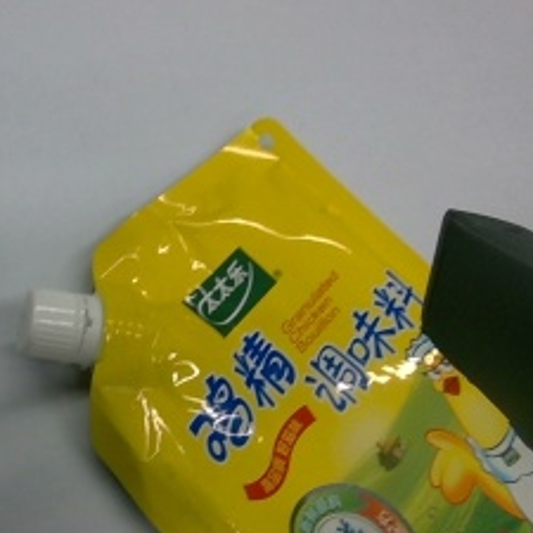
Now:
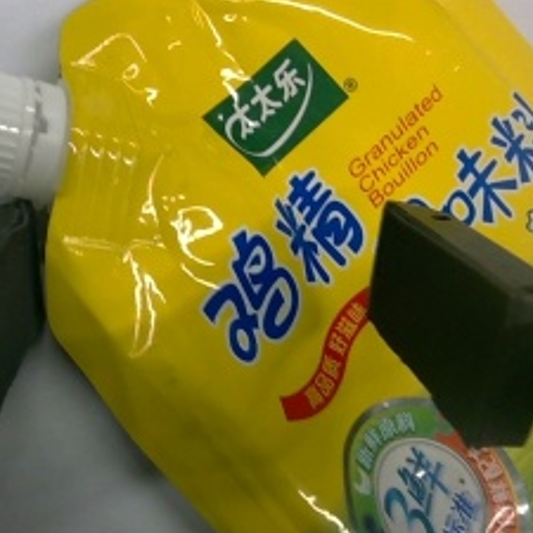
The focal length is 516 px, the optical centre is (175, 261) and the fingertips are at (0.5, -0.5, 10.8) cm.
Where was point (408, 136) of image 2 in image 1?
[319, 304]
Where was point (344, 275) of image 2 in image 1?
[284, 401]
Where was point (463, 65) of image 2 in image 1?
[350, 254]
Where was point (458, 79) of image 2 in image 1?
[348, 264]
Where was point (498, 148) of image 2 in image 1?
[379, 308]
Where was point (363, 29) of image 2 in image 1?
[283, 237]
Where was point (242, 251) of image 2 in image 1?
[212, 389]
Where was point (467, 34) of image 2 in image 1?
[353, 233]
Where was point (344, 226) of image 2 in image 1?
[282, 366]
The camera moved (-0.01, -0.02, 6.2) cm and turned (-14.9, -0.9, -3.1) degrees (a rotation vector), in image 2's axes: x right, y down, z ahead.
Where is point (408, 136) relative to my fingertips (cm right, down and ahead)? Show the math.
Same point in image 1: (319, 304)
Lens distortion: small
Corrected for the turn = (319, 304) rotated by (14.9, 0.9, 3.1) degrees = (330, 177)
Parallax in x = 330 - 408 = -78 px
Pixels from centre = 330 - 175 = 155 px
Depth = (focal length × move right - pixels from centre × move ahead) / parallax = (516 × (-0.01) - 155 × 6.2) / (-78) = (-5.16 - 961) / (-78) = -966.16 / (-78) = 12.4 cm
Right of the camera = (x - centre x) × depth / focal length = (408 - 175) × 12.4 / 516 = 5.6 cm
Down from the camera = (y - centre y) × depth / focal length = (136 - 261) × 12.4 / 516 = -3.0 cm
From the fingertips = (right, down, depth) - fingertips = (5.6, -3.0, 12.4) - (0.5, -0.5, 10.8) = (5.1, -2.5, 1.6) cm
Between the fingers? no
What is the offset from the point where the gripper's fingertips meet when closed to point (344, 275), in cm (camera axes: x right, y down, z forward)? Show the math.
Same point in image 1: (284, 401)
Lens distortion: small
Corrected for the turn = (284, 401) rotated by (14.9, 0.9, 3.1) degrees = (284, 269)
Parallax in x = 284 - 344 = -60 px
Pixels from centre = 284 - 175 = 109 px
Depth = (focal length × move right - pixels from centre × move ahead) / parallax = (516 × (-0.01) - 109 × 6.2) / (-60) = (-5.16 - 675.8) / (-60) = -680.96 / (-60) = 11.3 cm
Right of the camera = (x - centre x) × depth / focal length = (344 - 175) × 11.3 / 516 = 3.7 cm
Down from the camera = (y - centre y) × depth / focal length = (275 - 261) × 11.3 / 516 = 0.3 cm
From the fingertips = (right, down, depth) - fingertips = (3.7, 0.3, 11.3) - (0.5, -0.5, 10.8) = (3.2, 0.8, 0.5) cm
Between the fingers? maybe
